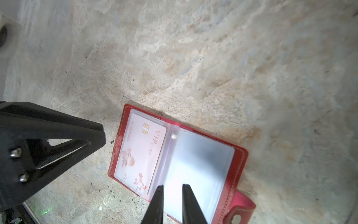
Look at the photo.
### How far does the pale VIP card @ (x=143, y=153) sit to either side of the jaws?
37 millimeters to the left

### How far is it, along the gripper's heading, from the fingertips to the pale VIP card @ (x=143, y=153)?
70 millimeters

